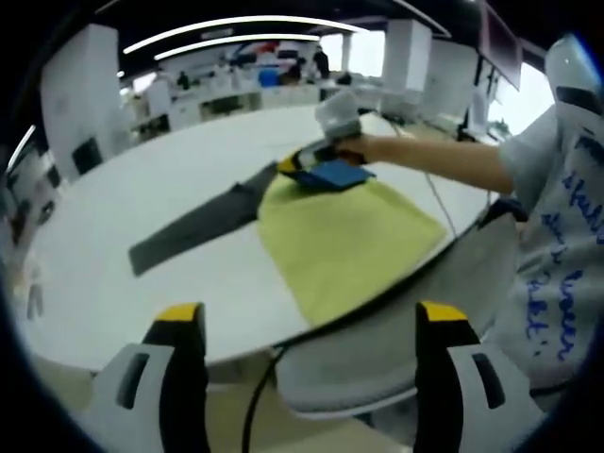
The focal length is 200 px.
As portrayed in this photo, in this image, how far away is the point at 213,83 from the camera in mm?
1754

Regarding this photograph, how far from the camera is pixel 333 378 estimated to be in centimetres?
20.2

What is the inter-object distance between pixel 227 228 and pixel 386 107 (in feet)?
12.600

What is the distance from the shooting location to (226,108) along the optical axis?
2.760 m

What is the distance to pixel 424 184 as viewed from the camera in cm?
53.1

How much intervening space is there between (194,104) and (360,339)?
257.6 cm

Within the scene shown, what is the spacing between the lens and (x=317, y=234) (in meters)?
0.374

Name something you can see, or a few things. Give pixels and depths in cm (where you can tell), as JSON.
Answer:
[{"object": "dark grey strip", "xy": [193, 226], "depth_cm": 37.6}, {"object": "garment", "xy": [344, 236], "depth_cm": 37.3}, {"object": "grey chair", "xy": [387, 349], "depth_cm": 23.4}, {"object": "big white table", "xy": [113, 226]}]

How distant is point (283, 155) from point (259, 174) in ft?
0.445

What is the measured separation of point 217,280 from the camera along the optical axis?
0.969 ft

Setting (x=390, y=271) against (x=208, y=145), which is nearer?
(x=390, y=271)

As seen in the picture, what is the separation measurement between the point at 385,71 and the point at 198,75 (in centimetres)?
537.7

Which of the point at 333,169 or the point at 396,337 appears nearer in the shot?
the point at 396,337

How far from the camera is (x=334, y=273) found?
31.5 cm

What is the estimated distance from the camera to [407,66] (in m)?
2.911

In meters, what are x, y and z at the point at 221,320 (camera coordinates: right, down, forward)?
(-0.128, 0.146, 0.248)

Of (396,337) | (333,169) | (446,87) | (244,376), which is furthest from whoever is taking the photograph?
(446,87)

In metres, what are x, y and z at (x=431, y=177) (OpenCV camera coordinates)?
(0.406, -0.141, 0.565)
